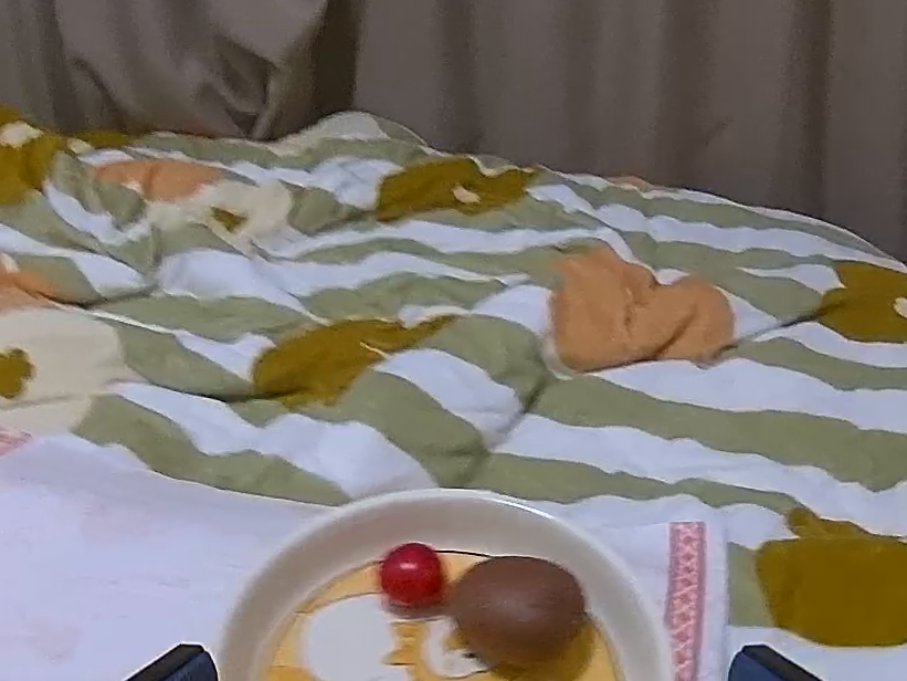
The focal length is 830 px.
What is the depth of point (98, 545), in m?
0.432
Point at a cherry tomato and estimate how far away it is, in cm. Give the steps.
Location: (409, 573)
Edge pixels: (411, 543), (411, 611)
Apparent size = 611 - 543 = 68 px
Physical size ≈ 3.3 cm
Depth = focal length · physical size / apparent size = 830 · 3.3 / 68 = 40.3 cm
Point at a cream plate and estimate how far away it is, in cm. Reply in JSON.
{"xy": [633, 604], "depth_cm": 36.7}
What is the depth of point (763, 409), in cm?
81.1
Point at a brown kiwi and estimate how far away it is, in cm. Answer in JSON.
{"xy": [523, 609], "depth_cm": 35.2}
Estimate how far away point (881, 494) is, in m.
0.712
